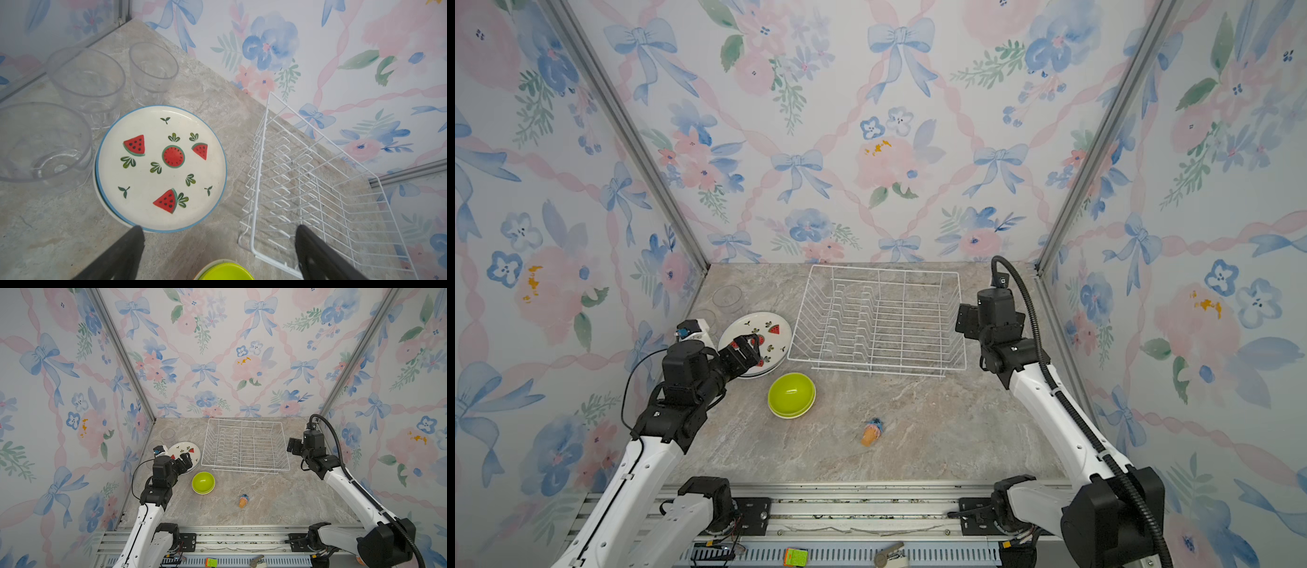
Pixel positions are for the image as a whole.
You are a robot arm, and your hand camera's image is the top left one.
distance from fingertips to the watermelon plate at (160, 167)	194 millimetres
